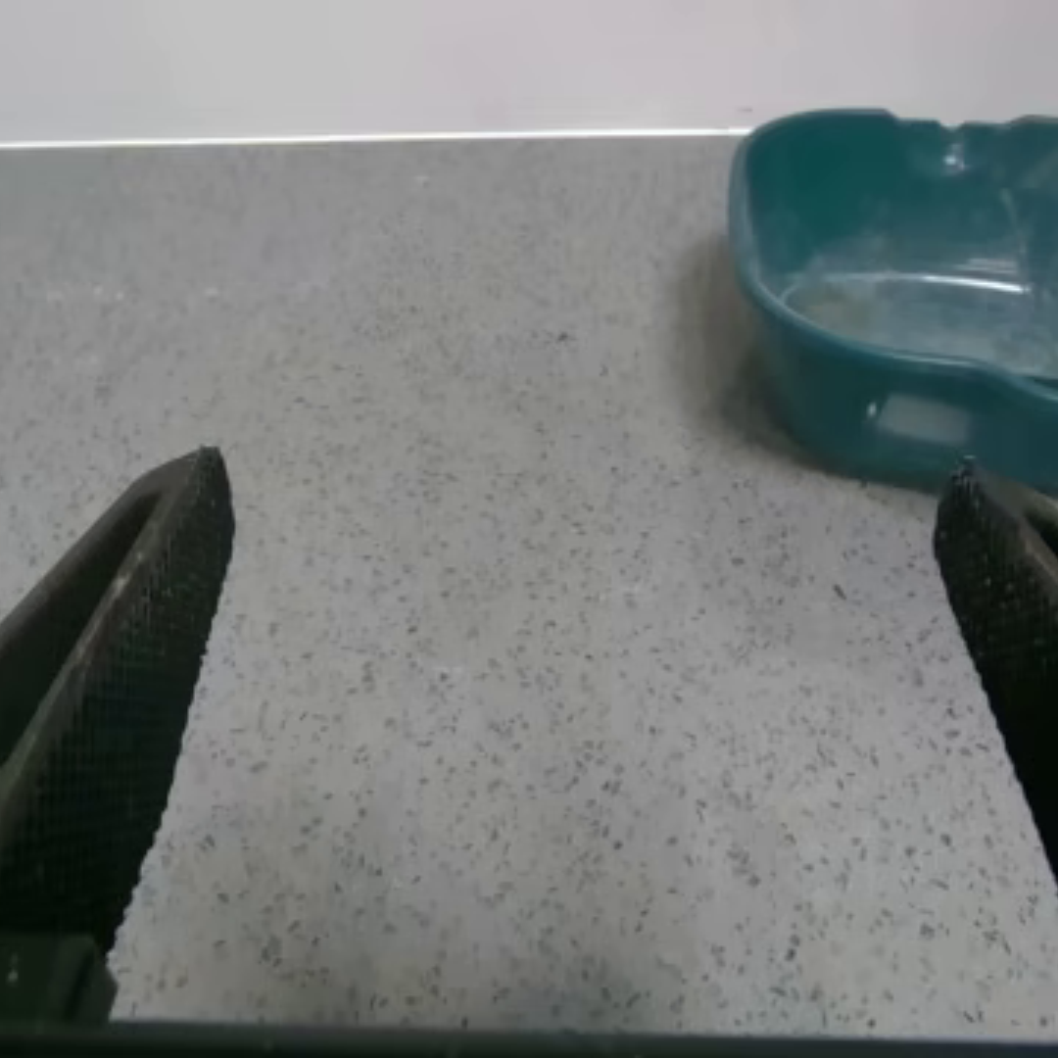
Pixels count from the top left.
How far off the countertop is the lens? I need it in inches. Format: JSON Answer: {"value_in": 10.5}
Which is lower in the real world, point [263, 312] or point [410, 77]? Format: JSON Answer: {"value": "point [263, 312]"}
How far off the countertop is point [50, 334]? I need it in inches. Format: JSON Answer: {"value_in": 0.0}
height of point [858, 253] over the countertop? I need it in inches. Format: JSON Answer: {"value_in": 0.8}
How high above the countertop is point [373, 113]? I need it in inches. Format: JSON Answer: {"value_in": 0.6}
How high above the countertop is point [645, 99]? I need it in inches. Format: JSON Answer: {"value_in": 0.7}
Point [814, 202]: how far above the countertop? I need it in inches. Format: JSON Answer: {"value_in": 1.6}
